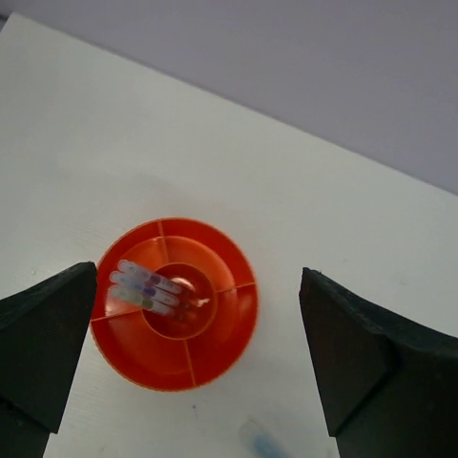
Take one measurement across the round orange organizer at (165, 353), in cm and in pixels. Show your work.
Real size: about 14.8 cm
Edges: (164, 390), (187, 219)
Apparent size = sqrt((187 - 164)^2 + (390 - 219)^2) = 173 px
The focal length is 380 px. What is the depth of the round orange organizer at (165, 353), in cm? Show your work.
Distance = focal length * real size / apparent size = 380 * 14.8 / 173 = 32.5 cm
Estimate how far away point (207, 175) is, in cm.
45.6
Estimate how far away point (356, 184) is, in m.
0.49
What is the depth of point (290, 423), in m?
0.41
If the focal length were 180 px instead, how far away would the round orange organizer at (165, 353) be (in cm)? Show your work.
Distance = focal length * real size / apparent size = 180 * 14.8 / 173 = 15.4 cm
